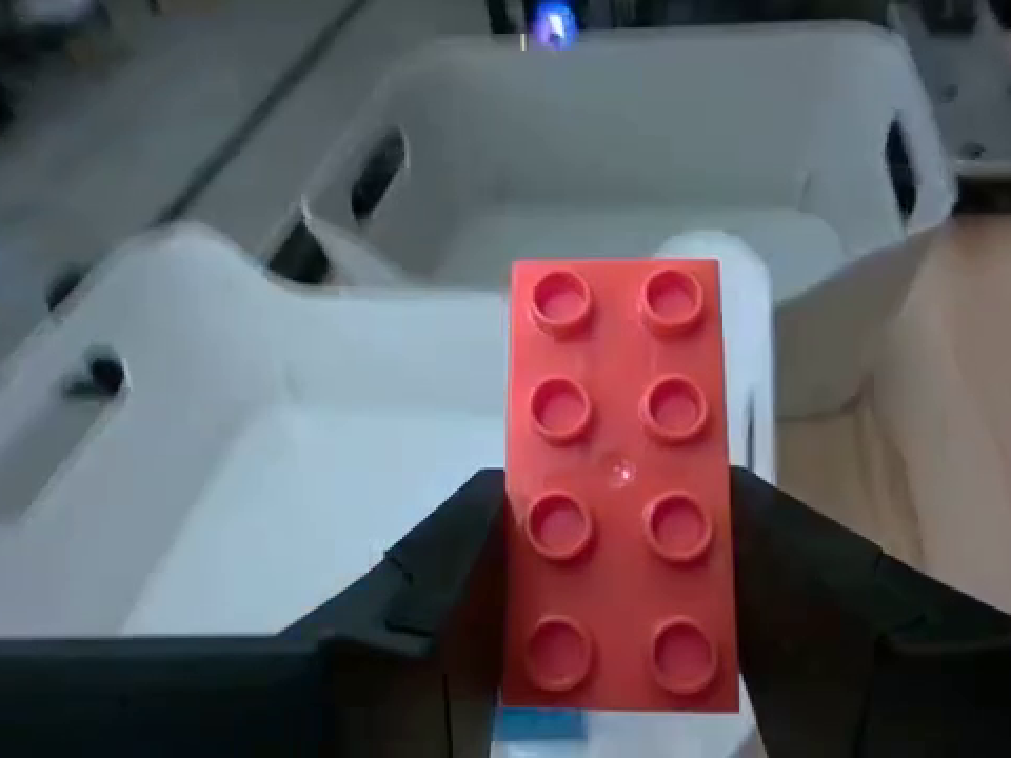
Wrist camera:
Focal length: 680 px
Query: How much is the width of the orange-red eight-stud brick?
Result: 0.030 meters
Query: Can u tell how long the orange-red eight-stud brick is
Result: 0.062 meters
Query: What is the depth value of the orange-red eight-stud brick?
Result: 0.094 meters
